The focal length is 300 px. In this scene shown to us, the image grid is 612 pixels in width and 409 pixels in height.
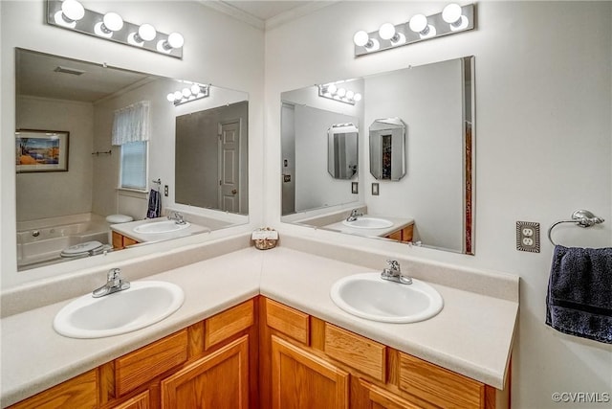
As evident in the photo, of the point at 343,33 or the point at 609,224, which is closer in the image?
the point at 609,224

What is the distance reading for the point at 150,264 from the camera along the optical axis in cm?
156

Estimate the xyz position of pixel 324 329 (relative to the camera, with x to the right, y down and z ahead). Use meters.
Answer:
(0.08, 0.52, 1.25)

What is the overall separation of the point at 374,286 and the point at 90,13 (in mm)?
1831

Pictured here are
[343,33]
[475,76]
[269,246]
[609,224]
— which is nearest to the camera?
[609,224]

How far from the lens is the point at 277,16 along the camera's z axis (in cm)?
204

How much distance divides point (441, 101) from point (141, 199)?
5.39 feet

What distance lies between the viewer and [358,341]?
1145 mm

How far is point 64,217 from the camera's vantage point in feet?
4.48

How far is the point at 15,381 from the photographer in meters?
0.82

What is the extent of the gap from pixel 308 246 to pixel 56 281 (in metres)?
1.28

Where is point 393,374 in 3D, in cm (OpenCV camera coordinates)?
(31, 61, 108)

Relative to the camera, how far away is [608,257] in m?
1.03

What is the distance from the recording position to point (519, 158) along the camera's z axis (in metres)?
1.25

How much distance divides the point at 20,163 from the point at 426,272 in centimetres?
184

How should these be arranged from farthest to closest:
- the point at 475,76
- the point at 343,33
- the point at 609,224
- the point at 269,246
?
the point at 269,246
the point at 343,33
the point at 475,76
the point at 609,224

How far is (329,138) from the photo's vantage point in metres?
1.88

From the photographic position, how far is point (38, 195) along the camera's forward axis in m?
1.28

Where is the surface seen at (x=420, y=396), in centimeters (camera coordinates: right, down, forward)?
(39, 65, 102)

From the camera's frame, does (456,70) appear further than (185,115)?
No

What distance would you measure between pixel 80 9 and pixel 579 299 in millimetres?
2251

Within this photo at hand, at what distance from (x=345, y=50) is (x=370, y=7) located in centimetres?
24
